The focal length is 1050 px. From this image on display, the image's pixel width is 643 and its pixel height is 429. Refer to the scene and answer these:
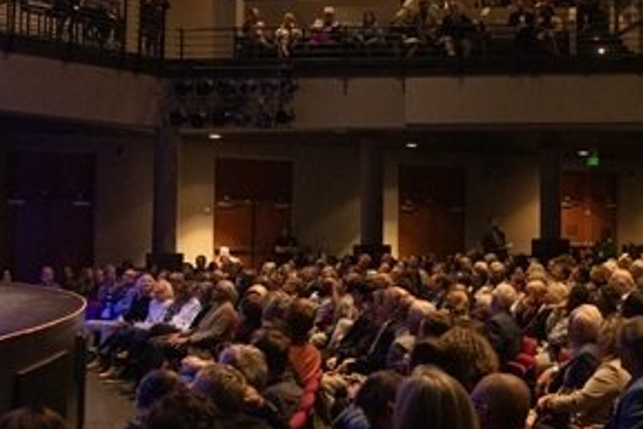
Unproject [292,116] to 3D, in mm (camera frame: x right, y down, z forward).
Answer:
(-432, -1533, 16443)

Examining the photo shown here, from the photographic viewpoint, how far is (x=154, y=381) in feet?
12.7

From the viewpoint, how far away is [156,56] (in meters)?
16.9

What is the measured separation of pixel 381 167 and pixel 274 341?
12216 millimetres

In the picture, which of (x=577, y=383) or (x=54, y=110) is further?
(x=54, y=110)

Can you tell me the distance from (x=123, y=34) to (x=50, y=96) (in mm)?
1746

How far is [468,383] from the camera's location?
170 inches

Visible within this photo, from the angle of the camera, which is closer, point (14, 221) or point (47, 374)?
point (47, 374)

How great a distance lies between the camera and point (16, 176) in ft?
60.5

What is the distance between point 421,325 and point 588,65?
35.2 feet

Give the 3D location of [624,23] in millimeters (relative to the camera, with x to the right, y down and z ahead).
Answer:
(5113, -3242, 17153)

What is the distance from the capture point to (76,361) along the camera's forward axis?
7.05 meters

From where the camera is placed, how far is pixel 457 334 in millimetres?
4462

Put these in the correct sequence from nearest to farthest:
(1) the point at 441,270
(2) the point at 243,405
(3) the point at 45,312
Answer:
(2) the point at 243,405 < (3) the point at 45,312 < (1) the point at 441,270

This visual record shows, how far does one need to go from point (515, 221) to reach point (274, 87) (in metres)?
6.73

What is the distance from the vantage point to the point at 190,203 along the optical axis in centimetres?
1905

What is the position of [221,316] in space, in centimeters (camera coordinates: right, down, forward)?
(-76, 79, 837)

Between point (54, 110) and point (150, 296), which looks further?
point (54, 110)

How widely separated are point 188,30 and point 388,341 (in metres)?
12.3

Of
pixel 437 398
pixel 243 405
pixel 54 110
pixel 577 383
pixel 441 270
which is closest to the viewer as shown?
pixel 437 398

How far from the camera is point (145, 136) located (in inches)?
732

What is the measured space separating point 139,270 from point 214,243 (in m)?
4.25

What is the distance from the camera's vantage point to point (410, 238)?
20.3 metres
